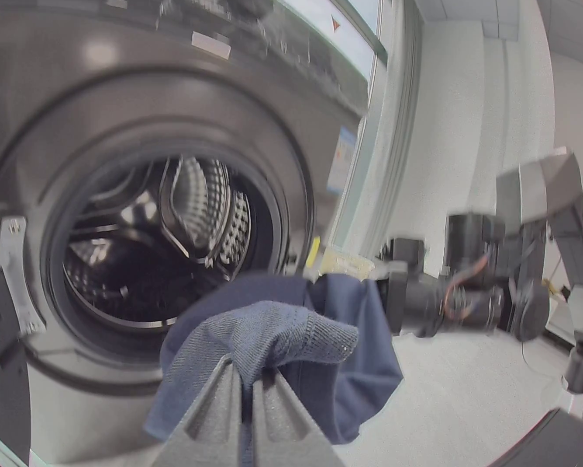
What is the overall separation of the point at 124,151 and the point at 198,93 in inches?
3.66

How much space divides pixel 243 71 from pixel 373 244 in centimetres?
219.4

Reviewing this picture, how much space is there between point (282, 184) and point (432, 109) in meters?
2.596

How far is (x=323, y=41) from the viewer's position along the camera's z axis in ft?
0.921

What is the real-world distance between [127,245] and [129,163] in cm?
35.9

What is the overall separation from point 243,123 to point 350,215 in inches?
74.54

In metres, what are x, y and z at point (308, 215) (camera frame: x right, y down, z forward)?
(0.030, -0.030, 0.387)

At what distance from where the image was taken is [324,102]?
31.3cm

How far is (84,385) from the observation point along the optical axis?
0.604ft

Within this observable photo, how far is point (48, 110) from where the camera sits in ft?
0.322

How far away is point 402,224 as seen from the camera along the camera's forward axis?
7.845ft

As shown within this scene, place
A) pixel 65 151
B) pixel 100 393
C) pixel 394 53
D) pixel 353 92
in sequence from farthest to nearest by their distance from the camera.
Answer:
pixel 394 53, pixel 353 92, pixel 100 393, pixel 65 151

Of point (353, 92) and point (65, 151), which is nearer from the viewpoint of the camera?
point (65, 151)

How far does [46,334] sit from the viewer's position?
0.141 metres

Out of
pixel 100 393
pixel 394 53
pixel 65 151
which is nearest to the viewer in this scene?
pixel 65 151

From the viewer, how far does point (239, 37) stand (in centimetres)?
18.6

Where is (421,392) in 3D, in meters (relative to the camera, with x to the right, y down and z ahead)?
(0.539, 0.607, 0.738)

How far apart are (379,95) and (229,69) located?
6.956ft

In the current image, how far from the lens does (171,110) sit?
0.589 feet

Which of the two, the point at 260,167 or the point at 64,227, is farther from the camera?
the point at 260,167

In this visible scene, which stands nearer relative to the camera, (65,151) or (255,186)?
(65,151)

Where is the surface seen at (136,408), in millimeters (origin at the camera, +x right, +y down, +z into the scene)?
(-240, 297, 256)

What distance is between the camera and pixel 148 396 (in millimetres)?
267
